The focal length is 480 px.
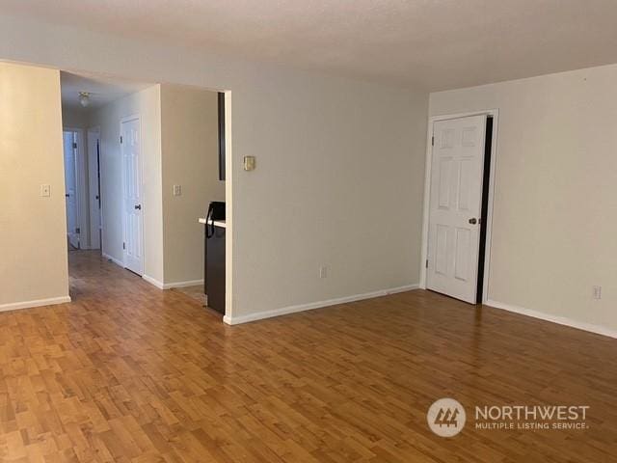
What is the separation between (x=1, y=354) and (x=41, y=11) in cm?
242

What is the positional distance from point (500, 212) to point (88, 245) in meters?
6.79

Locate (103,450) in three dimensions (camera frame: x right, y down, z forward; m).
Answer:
(-0.99, 1.06, 2.30)

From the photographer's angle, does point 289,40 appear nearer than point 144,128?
Yes

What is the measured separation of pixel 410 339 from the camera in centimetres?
400

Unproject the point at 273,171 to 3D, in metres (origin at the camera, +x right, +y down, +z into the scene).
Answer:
(-0.33, -0.56, 4.41)

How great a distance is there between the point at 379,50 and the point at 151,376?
2.90m

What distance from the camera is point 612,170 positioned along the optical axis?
405 centimetres

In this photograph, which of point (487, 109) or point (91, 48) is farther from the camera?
point (487, 109)

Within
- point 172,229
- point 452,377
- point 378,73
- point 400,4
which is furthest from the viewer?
point 172,229

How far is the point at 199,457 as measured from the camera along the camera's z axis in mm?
2266

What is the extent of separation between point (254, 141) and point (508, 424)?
9.67ft

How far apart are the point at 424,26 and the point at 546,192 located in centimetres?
231

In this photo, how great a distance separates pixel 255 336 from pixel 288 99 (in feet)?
7.12

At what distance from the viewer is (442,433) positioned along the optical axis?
2.52 meters

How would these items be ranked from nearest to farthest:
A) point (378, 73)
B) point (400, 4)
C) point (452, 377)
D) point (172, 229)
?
point (400, 4)
point (452, 377)
point (378, 73)
point (172, 229)

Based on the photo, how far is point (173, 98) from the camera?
539 centimetres

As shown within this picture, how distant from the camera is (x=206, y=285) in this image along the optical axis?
15.9ft

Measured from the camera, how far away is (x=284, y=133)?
445 centimetres

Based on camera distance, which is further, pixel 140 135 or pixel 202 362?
pixel 140 135

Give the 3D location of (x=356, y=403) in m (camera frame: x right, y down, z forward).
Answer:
(0.28, 1.03, 2.84)

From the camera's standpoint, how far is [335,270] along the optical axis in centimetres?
501

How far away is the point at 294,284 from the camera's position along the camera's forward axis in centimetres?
468
